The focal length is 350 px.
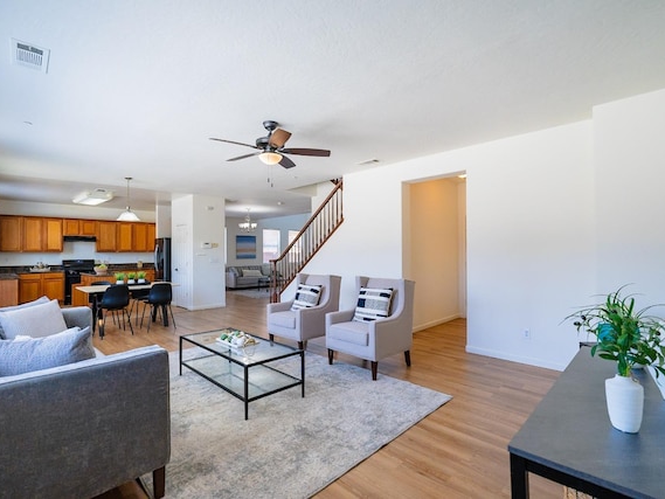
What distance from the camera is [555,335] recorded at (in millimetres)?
3914

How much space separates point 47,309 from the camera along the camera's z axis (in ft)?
9.56

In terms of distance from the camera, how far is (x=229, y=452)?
2255 millimetres

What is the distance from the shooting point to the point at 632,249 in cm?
318

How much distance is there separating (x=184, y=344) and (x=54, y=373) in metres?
3.46

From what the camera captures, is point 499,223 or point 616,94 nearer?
point 616,94

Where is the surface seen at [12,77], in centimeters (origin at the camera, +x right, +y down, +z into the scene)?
(-246, -132, 260)

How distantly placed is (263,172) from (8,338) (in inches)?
156

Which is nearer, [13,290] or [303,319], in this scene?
[303,319]

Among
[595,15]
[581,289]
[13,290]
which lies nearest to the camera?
[595,15]

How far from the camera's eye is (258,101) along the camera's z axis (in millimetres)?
3093

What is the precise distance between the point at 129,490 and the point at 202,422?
2.41 feet

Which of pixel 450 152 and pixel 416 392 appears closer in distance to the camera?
pixel 416 392

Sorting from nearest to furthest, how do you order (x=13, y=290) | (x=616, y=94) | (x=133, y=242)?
(x=616, y=94), (x=13, y=290), (x=133, y=242)

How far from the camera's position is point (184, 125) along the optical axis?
3633 mm

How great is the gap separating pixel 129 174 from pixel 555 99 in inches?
236

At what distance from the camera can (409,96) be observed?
3046mm

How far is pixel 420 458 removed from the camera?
7.37 ft

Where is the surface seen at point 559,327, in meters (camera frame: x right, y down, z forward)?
(2.48, 0.86, 3.89)

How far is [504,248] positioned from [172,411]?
3940 millimetres

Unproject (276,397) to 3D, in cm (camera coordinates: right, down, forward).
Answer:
(-50, 131, 306)

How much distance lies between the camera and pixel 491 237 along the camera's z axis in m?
4.40

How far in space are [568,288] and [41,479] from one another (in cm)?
451
